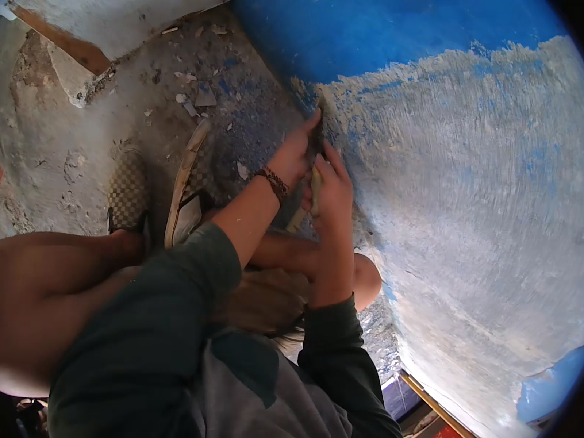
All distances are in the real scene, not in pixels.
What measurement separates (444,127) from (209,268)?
0.314 meters

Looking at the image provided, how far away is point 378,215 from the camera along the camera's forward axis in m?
0.460

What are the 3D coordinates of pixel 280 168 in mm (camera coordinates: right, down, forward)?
(-16, -73, 319)

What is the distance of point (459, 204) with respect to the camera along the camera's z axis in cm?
23.9

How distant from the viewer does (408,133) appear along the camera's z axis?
0.253 metres

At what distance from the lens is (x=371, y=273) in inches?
17.72

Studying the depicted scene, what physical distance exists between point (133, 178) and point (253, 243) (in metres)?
0.271

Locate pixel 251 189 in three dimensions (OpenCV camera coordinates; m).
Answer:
(-0.054, -0.039, 0.296)

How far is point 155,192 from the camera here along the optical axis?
401mm

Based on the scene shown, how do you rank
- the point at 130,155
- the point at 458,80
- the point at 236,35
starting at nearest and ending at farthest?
1. the point at 458,80
2. the point at 130,155
3. the point at 236,35

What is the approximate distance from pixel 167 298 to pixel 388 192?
37.3cm

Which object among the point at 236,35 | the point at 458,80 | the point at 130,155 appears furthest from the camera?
the point at 236,35

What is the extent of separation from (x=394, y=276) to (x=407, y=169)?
0.357 meters

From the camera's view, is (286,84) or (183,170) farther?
(286,84)

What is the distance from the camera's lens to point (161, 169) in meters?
0.397

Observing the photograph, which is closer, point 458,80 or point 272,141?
point 458,80

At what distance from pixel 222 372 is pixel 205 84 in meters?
0.489

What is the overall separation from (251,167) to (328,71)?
25.0cm

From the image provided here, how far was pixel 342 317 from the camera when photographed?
12.76 inches

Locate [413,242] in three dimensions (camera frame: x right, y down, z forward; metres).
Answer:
(0.237, 0.047, 0.391)

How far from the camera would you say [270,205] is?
11.98 inches

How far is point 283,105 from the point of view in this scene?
0.443m

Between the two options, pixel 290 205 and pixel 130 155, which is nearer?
pixel 130 155
